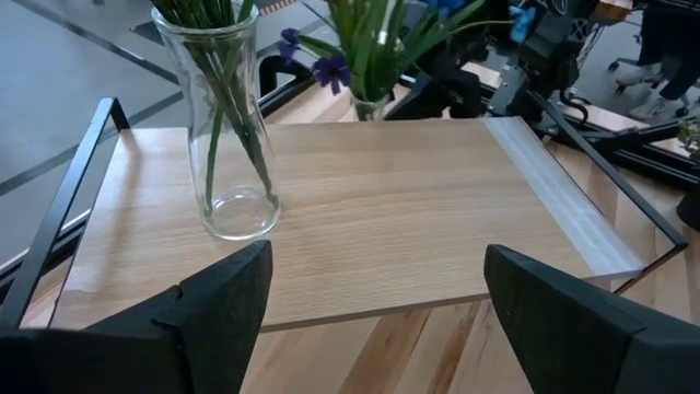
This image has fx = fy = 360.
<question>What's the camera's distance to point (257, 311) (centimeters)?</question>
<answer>The depth is 9.3 cm.</answer>
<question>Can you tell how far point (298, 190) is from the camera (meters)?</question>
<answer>The camera is 0.287 m from point (298, 190).</answer>
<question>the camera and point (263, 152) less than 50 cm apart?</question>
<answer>yep</answer>
